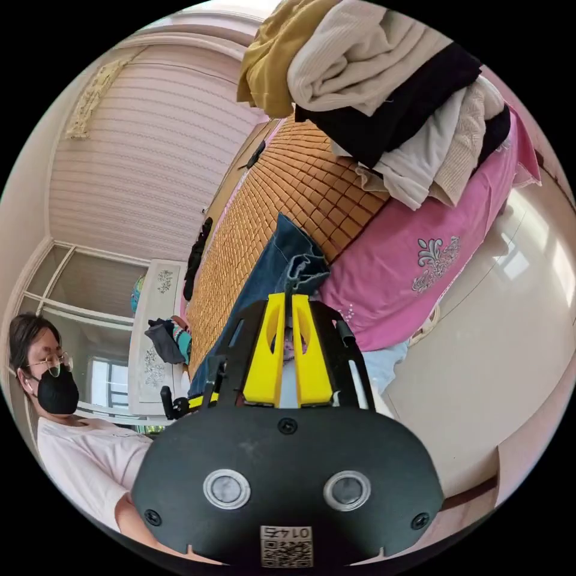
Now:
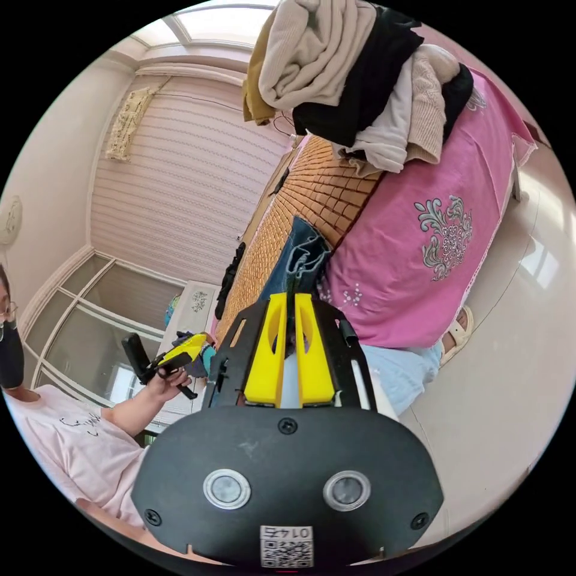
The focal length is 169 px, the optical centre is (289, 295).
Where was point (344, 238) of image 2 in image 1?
[340, 255]
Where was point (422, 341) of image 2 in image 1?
[397, 341]
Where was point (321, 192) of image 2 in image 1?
[311, 188]
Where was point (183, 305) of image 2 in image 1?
[149, 287]
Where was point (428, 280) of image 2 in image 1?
[411, 299]
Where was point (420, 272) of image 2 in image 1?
[407, 295]
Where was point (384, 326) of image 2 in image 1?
[368, 333]
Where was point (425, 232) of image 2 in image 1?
[420, 267]
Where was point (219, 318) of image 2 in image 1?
[188, 299]
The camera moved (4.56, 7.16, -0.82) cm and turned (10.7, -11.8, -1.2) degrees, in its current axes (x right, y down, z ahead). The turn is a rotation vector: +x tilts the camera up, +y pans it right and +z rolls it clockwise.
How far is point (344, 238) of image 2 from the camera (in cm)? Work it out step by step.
Same point in image 1: (340, 255)
Lens distortion: small
With the camera's turn undone = (340, 255) rotated by (-10.7, 11.8, 1.2) degrees = (380, 287)
Disparity in y = 287 − 238 = 49 px
Pixels from centre = 287 − 295 = -8 px
Depth = (focal length × move down − pixels from centre × move ahead) / disparity = (169 × 7.16 − (-8) × (-0.82)) / 49 = (1210.04 − 6.56) / 49 = 1203.48 / 49 = 24.6 cm
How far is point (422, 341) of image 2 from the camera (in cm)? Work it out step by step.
Same point in image 1: (397, 341)
Lens distortion: too large to triangulate
Depth ≈ 23.2 cm
